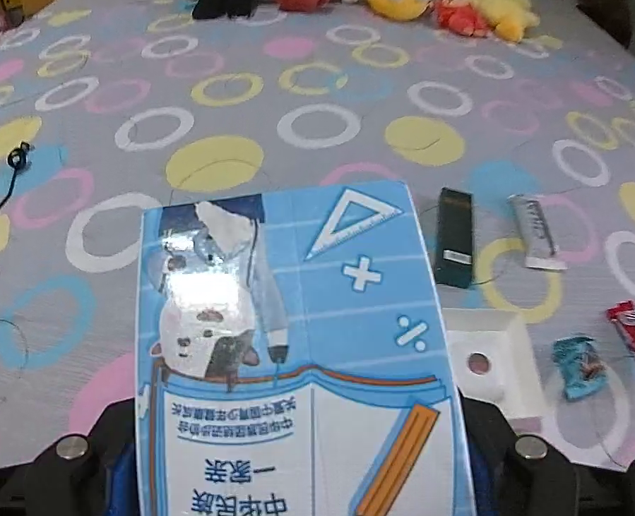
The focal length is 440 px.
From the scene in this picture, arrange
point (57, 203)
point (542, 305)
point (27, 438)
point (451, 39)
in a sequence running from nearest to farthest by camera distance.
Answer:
1. point (27, 438)
2. point (542, 305)
3. point (57, 203)
4. point (451, 39)

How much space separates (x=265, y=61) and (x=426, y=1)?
0.410 metres

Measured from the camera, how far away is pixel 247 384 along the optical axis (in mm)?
76

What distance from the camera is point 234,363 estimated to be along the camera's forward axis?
0.078 meters

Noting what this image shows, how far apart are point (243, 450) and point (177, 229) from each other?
0.048 meters

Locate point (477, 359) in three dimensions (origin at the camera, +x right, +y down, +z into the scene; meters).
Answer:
(0.121, 0.077, 0.306)

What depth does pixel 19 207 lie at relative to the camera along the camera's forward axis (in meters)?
0.416

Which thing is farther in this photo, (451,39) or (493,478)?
(451,39)

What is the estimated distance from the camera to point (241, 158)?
1.582ft

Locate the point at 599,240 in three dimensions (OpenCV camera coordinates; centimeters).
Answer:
(33.8, -2.0, 44.0)

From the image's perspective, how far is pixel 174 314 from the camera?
82 mm

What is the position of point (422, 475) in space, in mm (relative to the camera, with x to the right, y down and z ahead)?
(19, 39, 70)

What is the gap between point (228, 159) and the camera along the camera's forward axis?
1.578 feet

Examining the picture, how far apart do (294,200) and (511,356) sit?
1.029 feet

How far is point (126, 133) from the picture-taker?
51.2cm

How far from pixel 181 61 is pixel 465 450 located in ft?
2.417

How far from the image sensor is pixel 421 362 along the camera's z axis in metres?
0.078

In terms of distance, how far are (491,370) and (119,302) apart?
1.022 ft

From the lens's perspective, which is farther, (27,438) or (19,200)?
(19,200)

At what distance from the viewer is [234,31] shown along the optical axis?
745mm

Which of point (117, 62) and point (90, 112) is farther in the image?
point (117, 62)

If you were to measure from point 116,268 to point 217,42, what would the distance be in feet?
1.729

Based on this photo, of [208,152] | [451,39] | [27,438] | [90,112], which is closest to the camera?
[27,438]
